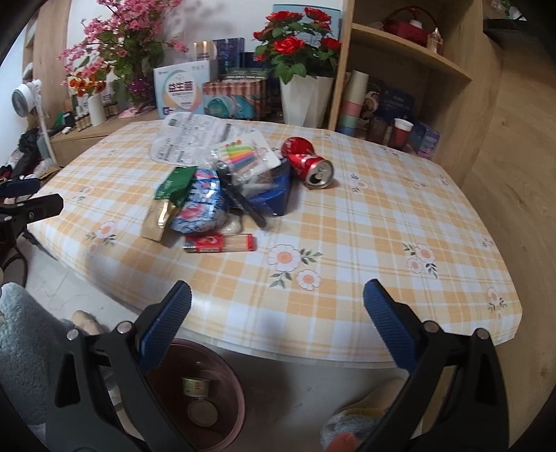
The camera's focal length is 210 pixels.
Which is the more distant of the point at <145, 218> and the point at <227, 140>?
The point at <227, 140>, I'd say.
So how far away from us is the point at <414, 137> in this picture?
It's 666 mm away.
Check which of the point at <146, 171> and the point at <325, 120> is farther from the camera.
Looks like the point at <325, 120>.
